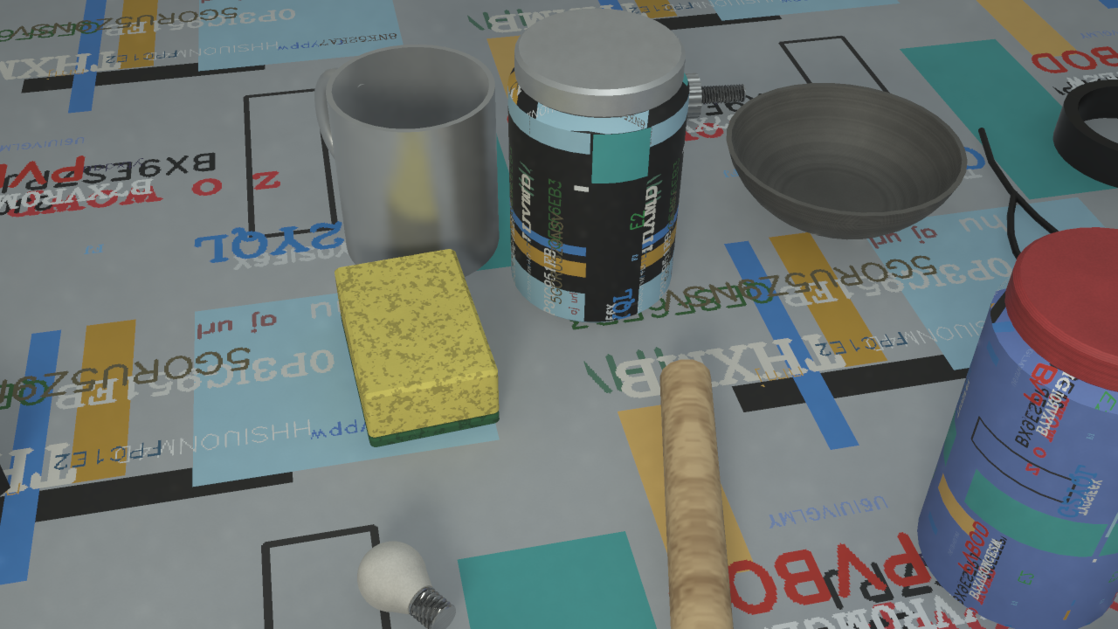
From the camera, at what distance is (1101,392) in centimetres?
40.0

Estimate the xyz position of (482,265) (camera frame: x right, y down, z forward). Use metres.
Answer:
(-0.042, -0.027, 0.661)

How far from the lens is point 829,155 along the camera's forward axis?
73.3cm

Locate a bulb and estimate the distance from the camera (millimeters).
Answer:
[403,585], 474 millimeters

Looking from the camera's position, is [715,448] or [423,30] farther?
[423,30]

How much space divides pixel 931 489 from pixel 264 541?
287 millimetres

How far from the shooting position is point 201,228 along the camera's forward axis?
683 mm

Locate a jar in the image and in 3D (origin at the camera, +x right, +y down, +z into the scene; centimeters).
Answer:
(596, 162), at (1.7, -7.1, 55.2)

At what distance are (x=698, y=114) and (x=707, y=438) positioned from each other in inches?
11.71

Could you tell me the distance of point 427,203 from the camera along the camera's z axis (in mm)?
611

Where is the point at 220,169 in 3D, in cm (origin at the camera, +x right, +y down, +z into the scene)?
(-20.7, -8.8, 72.7)

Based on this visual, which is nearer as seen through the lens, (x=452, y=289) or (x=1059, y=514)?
(x=1059, y=514)

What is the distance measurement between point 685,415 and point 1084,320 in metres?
0.189

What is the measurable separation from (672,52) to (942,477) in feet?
0.747

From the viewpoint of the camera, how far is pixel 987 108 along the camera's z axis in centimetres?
79.0

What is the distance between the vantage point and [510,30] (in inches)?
33.96

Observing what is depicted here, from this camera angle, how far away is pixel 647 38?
1.865 feet

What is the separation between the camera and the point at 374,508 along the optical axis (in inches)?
20.96

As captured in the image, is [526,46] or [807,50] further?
[807,50]
